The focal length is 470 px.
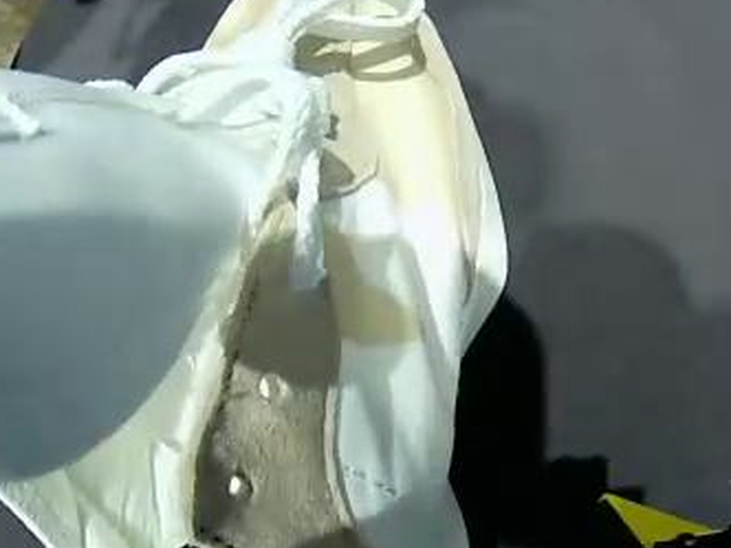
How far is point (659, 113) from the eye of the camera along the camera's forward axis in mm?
152

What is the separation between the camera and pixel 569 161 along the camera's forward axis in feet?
0.52

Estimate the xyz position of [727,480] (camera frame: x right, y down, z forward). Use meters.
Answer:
(0.129, 0.074, 0.119)

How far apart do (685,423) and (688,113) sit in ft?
0.41

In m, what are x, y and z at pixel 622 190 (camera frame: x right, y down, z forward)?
(0.092, -0.033, 0.151)

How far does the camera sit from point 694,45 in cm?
15.3

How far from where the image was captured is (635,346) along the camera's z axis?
14.0 centimetres

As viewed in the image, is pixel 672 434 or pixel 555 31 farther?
pixel 555 31

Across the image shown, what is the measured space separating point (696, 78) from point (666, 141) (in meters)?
0.04

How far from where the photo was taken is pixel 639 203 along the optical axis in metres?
0.15

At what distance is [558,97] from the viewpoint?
164 mm

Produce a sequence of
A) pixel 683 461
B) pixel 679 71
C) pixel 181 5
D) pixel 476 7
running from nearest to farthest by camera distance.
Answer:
pixel 683 461 → pixel 679 71 → pixel 476 7 → pixel 181 5

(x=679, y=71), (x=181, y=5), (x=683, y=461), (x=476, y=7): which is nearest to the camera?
(x=683, y=461)

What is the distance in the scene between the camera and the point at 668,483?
12.6 centimetres

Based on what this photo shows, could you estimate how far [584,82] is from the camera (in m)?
0.16

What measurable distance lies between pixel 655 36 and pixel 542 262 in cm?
12.2

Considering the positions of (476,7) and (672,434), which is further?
(476,7)

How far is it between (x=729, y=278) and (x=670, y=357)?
0.132 feet

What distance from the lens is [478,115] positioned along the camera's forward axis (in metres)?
0.17

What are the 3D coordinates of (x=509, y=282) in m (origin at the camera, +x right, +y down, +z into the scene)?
(0.049, 0.003, 0.155)

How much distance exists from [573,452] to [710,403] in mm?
55

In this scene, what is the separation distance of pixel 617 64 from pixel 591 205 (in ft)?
0.22

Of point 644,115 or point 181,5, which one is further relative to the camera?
point 181,5
